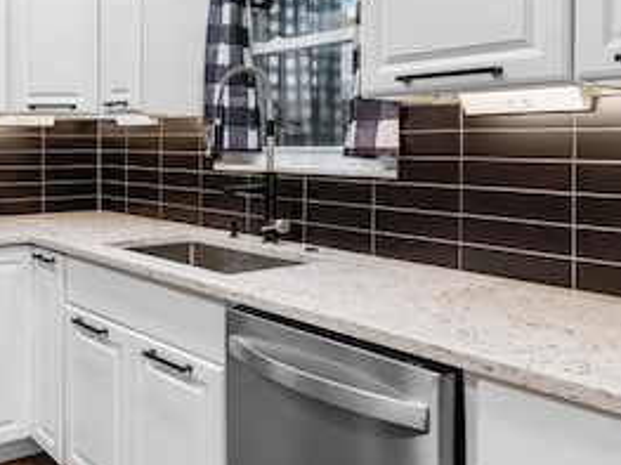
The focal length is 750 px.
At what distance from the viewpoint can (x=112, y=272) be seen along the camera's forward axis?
92.0 inches

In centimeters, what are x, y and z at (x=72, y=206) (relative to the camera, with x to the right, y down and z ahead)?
(-121, -13, 365)

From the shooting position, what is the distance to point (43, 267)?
273 centimetres

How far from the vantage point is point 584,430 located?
1.24 meters

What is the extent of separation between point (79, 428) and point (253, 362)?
1122 mm

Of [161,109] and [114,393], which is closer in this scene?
[114,393]

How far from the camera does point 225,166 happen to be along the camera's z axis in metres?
3.04

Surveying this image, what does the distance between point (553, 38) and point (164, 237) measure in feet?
5.44

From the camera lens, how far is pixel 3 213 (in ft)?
11.2

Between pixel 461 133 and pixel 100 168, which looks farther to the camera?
pixel 100 168

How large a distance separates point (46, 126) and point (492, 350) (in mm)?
2766

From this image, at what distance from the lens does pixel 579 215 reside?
6.42 ft

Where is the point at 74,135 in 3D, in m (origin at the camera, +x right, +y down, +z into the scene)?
(-1.19, -0.49, 3.61)

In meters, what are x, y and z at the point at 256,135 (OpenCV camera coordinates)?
(-0.22, -0.38, 2.89)

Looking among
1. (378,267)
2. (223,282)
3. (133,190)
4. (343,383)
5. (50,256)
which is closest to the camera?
(343,383)

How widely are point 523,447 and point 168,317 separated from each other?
1.06m

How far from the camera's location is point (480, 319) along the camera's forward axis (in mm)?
1633

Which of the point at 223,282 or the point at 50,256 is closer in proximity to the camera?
the point at 223,282

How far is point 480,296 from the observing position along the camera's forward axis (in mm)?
1891

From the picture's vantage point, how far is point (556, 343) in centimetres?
146

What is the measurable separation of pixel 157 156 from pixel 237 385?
1.77 metres

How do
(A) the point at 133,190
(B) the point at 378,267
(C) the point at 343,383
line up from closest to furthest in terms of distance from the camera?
1. (C) the point at 343,383
2. (B) the point at 378,267
3. (A) the point at 133,190

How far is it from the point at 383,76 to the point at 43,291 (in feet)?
5.22
